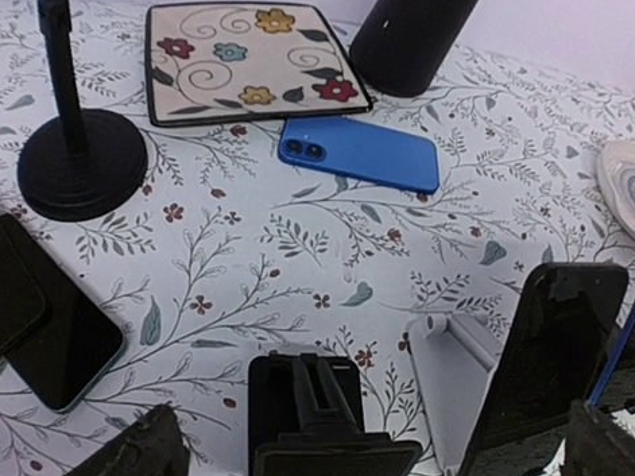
Question: What would the blue-edged phone at pixel (328, 143) measure tip to tip? In cm, please. Say it as you would aloud.
Answer: fourteen centimetres

Question: How far does the camera sit from the black phone at pixel (68, 355)? In cm, please. Say it as you would aloud.
Answer: twenty-three centimetres

Question: Quick one: depth of the tall clamp stand at pixel (82, 163)? In cm, please. Say it as you would aloud.
Answer: thirty centimetres

Question: Camera-to-blue-edged phone at pixel (328, 143) range? In cm, please. Say it as you would aloud.
Answer: forty-one centimetres

